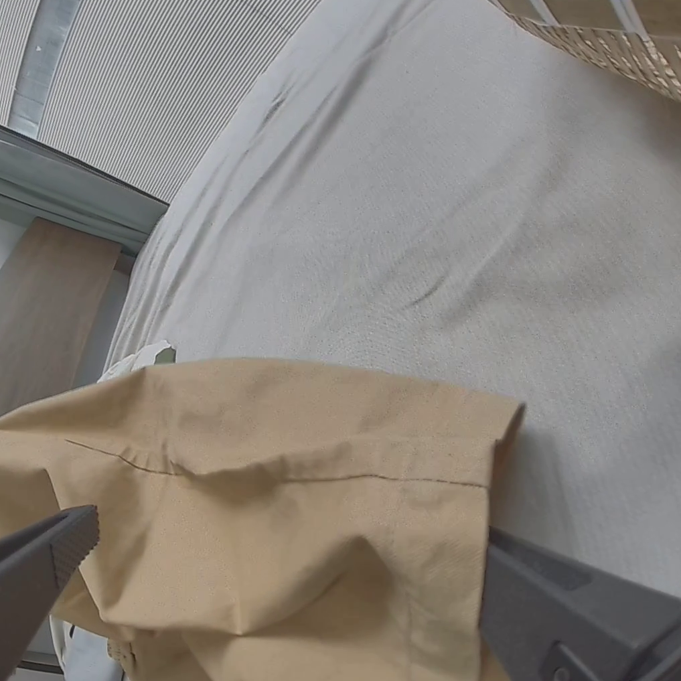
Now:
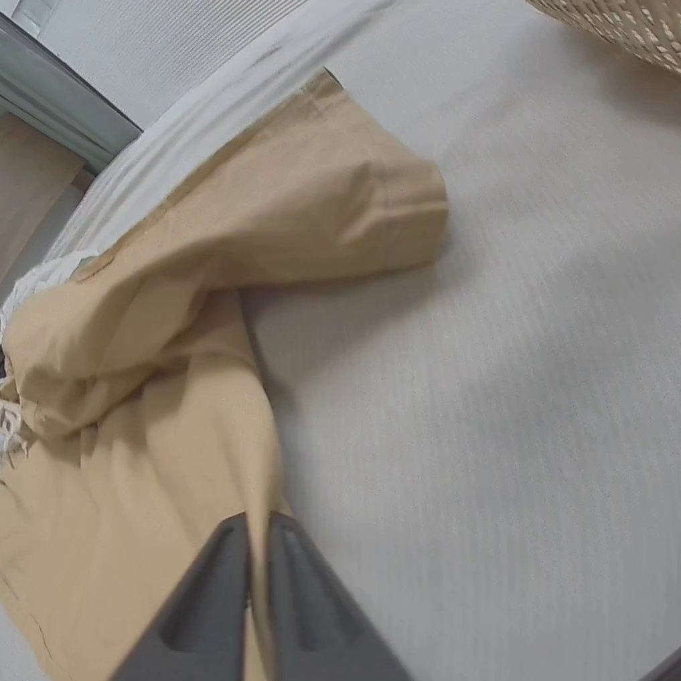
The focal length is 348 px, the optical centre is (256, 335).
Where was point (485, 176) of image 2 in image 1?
[564, 257]
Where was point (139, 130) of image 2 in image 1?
[164, 204]
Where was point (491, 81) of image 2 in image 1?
[536, 132]
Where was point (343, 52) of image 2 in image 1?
[359, 102]
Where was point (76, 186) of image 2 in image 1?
[120, 270]
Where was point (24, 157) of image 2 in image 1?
[64, 256]
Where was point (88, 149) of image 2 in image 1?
[122, 234]
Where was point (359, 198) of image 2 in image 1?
moved
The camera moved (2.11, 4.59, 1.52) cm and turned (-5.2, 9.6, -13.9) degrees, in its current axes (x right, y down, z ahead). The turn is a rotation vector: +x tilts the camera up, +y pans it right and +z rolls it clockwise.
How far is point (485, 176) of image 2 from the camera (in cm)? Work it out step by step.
Same point in image 1: (564, 257)
Lens distortion: too large to triangulate
Estimated depth ≈ 10.9 cm
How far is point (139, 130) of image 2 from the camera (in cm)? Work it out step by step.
Same point in image 1: (164, 204)
Lens distortion: too large to triangulate
Estimated depth ≈ 114.5 cm
